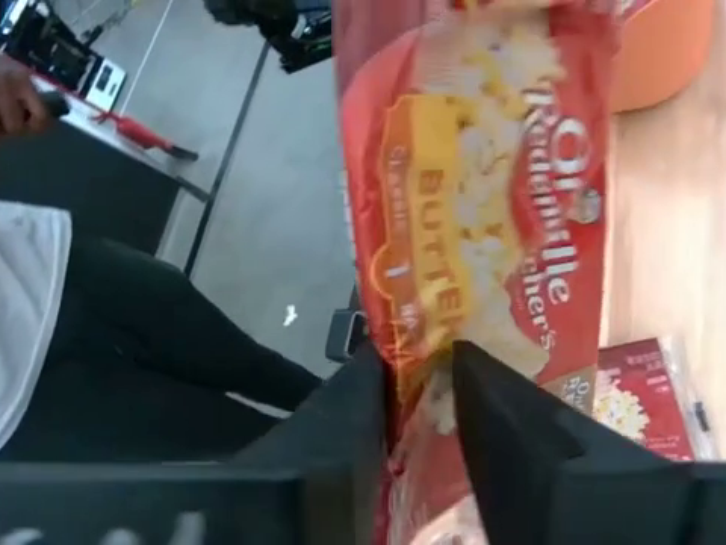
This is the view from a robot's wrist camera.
The remaining forward travel before the fingers are even with the popcorn bag near <472, 76> is 1.5 cm.
The planar move that aligns the end effector with the popcorn bag near <472, 76> is 1.0 cm to the right and 5.9 cm up.
